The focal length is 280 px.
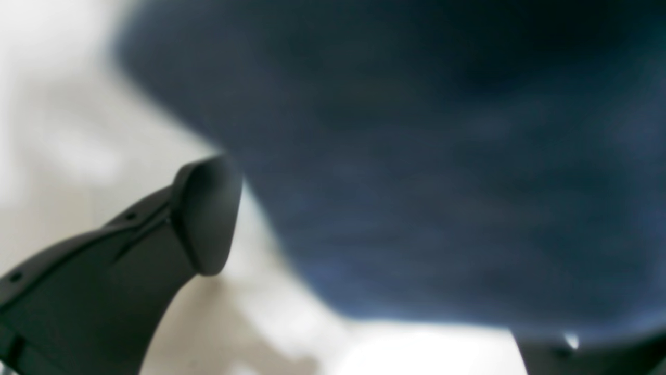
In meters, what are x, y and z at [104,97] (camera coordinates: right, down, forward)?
(-0.092, -0.037, 0.110)

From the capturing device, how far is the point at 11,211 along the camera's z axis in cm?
9.3

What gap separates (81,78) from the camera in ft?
0.366

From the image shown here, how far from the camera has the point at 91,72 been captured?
0.369 feet

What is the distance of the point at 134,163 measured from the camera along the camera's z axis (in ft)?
0.349

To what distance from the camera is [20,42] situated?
4.32 inches

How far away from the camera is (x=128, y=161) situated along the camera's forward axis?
106 millimetres

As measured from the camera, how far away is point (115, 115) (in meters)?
0.110

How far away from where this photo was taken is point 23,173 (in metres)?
0.097

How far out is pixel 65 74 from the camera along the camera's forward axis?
11.1cm
